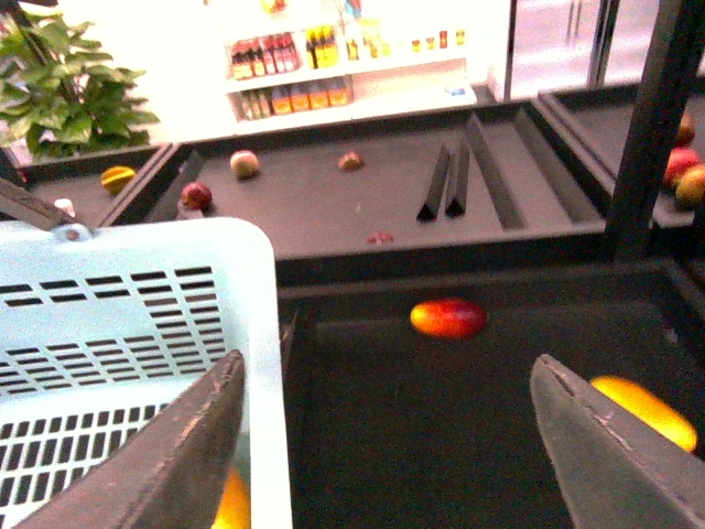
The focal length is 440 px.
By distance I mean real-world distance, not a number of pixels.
1. How far is it from the point at 650,86 over to the point at 159,198?
Approximately 119.5 cm.
2. Estimate the distance that separates the point at 425,211 and the point at 494,173.
The distance is about 23.0 cm.
3. The point at 650,86 — depth?
Around 62.3 cm.
4. Next: the point at 159,198 or the point at 642,308, which is closer to the camera?
The point at 642,308.
5. What is the depth value of the point at 681,333?
That's 67.5 cm.
6. ok so the point at 494,173 and the point at 90,308, which one is further away from the camera in this shot
The point at 494,173 is farther.
7. Tell me the distance between the camera and the point at 425,211.
Roughly 106.2 cm from the viewpoint.
